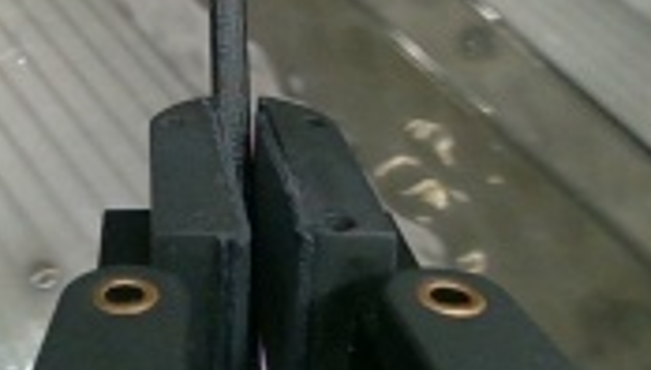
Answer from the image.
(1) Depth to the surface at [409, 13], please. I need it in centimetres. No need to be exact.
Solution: Close to 21 cm.
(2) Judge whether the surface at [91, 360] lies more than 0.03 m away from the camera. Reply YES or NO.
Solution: YES
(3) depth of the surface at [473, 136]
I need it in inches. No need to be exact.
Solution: About 7 in from the camera.
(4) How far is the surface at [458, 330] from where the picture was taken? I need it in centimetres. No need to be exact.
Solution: 7 cm from the camera.
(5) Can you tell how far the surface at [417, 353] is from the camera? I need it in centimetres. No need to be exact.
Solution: The camera is 7 cm from the surface at [417, 353].
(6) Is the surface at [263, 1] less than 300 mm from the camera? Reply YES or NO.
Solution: YES
